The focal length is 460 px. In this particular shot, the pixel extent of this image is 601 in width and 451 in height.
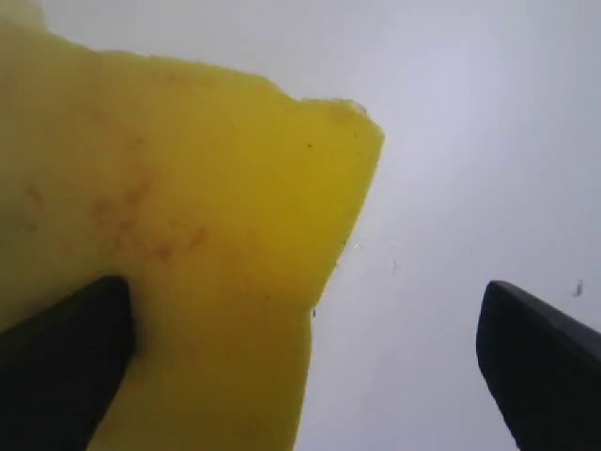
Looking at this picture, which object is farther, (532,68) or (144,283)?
(532,68)

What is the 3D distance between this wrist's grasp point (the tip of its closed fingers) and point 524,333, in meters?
0.05

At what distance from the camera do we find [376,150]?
18.7cm

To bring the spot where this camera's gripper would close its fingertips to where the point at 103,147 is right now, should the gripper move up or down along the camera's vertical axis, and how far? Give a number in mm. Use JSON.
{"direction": "up", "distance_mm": 50}

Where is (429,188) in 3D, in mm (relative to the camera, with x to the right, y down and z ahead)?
(55, -8, 195)

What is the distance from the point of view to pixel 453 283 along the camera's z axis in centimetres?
20.1

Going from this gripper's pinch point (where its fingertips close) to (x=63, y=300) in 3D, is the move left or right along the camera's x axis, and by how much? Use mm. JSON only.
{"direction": "left", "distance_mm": 52}

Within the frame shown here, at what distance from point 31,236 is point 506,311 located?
118mm

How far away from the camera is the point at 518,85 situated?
7.90 inches

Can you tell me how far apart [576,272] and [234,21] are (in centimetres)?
18.5

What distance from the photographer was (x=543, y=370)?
9.2 centimetres

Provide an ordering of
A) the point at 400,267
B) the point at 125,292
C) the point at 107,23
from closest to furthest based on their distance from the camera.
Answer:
the point at 125,292
the point at 107,23
the point at 400,267

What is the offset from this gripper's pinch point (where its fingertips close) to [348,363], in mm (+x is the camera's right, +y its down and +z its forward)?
(19, 31, 74)

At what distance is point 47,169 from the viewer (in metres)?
0.12

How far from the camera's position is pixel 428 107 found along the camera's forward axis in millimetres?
193

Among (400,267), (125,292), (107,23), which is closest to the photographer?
(125,292)

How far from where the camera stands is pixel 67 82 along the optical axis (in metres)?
0.12

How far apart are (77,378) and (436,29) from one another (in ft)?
0.58

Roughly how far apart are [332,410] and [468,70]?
15.3cm

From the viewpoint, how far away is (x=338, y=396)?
0.19 meters

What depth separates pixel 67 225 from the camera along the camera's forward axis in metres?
0.12

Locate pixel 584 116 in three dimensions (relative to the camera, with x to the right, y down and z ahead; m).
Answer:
(0.127, -0.041, 0.209)

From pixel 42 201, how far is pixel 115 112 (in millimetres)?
30

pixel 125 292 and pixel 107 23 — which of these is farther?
pixel 107 23

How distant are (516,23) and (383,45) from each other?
0.201 feet

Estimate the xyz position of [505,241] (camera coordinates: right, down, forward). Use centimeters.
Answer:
(9.1, 1.5, 20.5)
